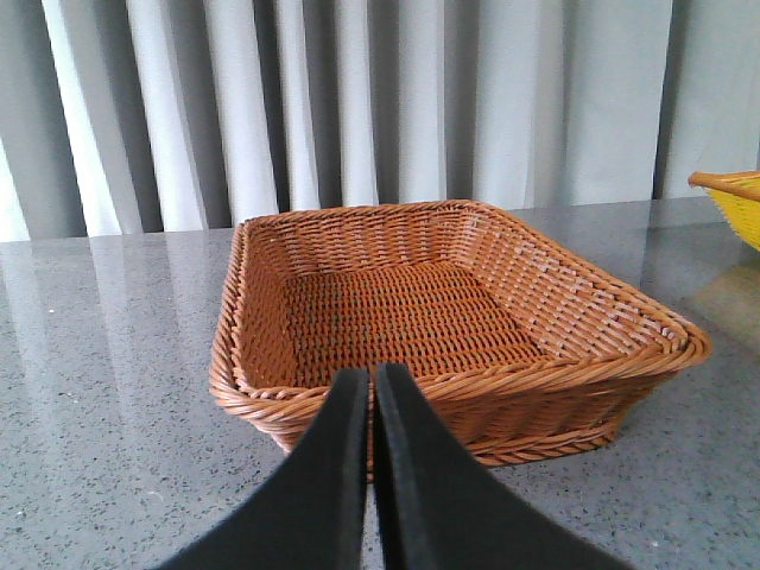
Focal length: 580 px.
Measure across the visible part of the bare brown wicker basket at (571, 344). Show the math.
Real span ≈ 24.9 cm
Edges: (220, 315), (709, 349)
Span in the image = √((709 - 220)² + (349 - 315)²) = 490 px
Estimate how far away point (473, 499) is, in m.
0.068
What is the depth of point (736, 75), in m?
0.751
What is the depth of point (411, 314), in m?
0.453
